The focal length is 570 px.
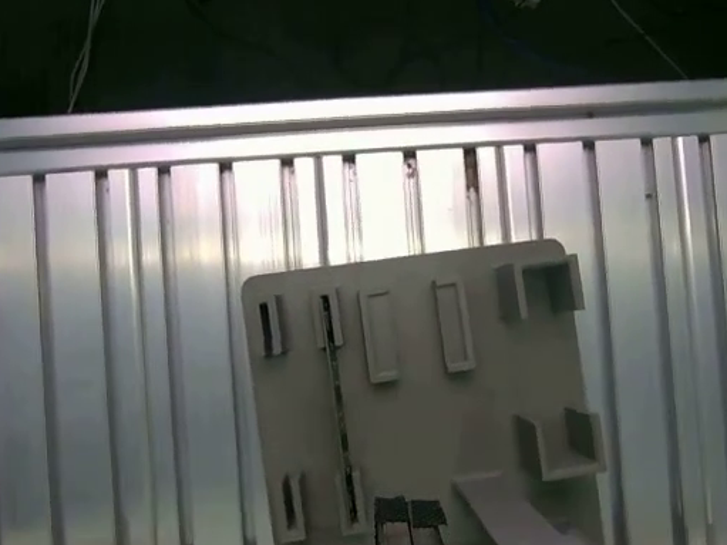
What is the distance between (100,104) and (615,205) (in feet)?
3.676

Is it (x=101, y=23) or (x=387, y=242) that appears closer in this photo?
(x=387, y=242)

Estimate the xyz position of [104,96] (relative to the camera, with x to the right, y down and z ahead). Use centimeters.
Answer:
(-53.6, -36.5, 118.6)

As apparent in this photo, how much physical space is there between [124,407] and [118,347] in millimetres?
38

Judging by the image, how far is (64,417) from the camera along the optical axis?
0.350 m

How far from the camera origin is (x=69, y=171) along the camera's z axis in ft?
1.205

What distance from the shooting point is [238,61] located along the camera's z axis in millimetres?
1201

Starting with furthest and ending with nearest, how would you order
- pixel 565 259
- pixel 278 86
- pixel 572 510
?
pixel 278 86 > pixel 572 510 > pixel 565 259

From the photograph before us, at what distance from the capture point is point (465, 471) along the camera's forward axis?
345 mm

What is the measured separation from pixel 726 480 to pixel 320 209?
1.047 ft

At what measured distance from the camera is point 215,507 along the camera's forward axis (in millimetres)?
348

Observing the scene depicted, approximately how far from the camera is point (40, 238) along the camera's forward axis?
363 millimetres

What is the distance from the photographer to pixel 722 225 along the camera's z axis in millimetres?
372

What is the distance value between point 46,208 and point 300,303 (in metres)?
0.177

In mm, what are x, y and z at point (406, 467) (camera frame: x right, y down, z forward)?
(27, 121, 344)

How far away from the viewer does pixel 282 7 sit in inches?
47.86

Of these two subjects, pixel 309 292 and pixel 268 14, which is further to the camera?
pixel 268 14

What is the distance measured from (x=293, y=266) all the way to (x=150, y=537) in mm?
193

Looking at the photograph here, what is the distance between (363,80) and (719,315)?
0.968 m

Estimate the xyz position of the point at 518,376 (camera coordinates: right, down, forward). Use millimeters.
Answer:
(98, 66, 351)

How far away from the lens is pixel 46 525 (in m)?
0.344

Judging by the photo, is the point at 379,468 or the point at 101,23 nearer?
the point at 379,468

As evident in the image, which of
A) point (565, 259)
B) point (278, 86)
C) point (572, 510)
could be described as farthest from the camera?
point (278, 86)
